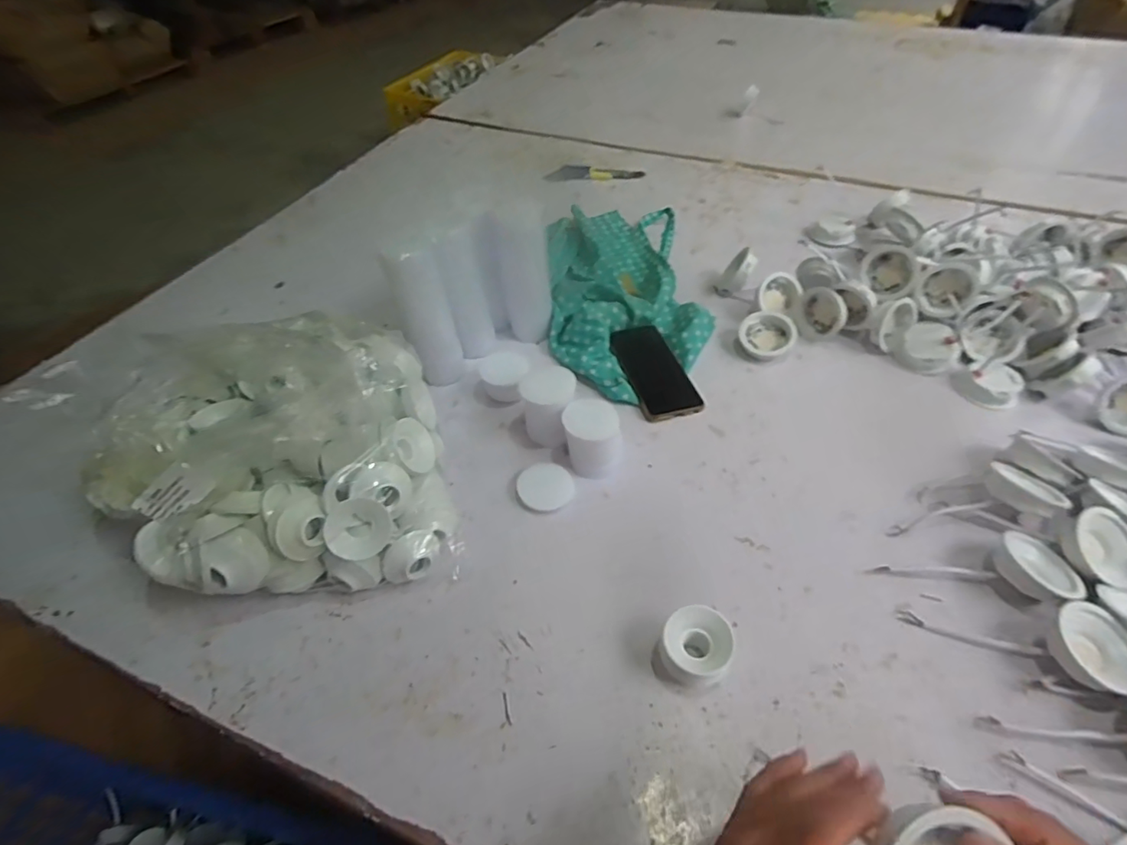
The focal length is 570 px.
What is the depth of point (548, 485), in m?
0.622
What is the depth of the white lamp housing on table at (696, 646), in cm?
48.4
